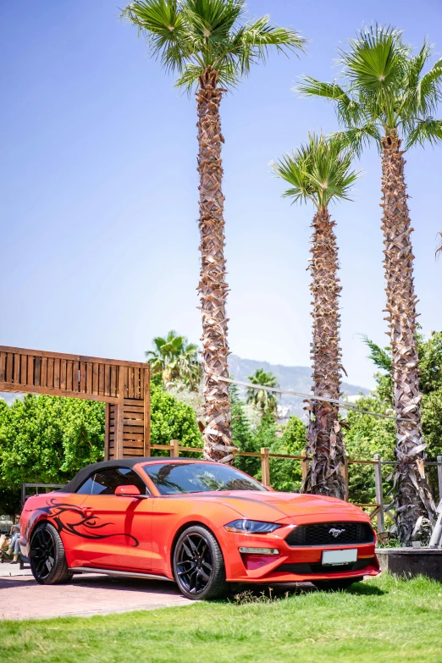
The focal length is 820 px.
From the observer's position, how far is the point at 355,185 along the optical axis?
1823 centimetres

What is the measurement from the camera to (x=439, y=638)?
17.2 feet

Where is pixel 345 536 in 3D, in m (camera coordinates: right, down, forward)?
(1.18, 1.94, 7.73)

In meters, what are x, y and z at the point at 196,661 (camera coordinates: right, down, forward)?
(-0.14, 1.88, 4.64)

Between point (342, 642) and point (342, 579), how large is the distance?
2868mm

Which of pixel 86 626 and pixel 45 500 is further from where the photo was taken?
pixel 45 500

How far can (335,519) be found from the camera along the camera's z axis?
25.1ft

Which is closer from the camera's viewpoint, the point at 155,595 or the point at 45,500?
the point at 155,595

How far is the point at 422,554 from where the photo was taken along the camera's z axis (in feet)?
27.3

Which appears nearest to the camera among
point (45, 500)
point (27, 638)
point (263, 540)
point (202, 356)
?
point (27, 638)

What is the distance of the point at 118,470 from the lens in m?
8.90

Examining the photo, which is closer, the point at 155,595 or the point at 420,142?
the point at 155,595

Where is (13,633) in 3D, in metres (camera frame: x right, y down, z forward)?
(-1.41, 2.06, 5.55)

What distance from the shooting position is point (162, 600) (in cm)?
744

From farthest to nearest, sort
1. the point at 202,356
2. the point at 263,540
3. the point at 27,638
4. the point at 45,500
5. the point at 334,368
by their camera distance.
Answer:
the point at 334,368 → the point at 202,356 → the point at 45,500 → the point at 263,540 → the point at 27,638

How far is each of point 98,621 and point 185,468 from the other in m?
2.73

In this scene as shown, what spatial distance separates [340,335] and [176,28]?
22.4 feet

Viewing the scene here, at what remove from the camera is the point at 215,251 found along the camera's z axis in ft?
46.0

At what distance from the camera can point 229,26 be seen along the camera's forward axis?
48.1 feet

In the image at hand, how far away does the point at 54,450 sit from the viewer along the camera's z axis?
146 feet

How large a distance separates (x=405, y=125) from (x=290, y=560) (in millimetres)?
12639

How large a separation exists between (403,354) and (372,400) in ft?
94.6

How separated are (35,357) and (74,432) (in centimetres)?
3045
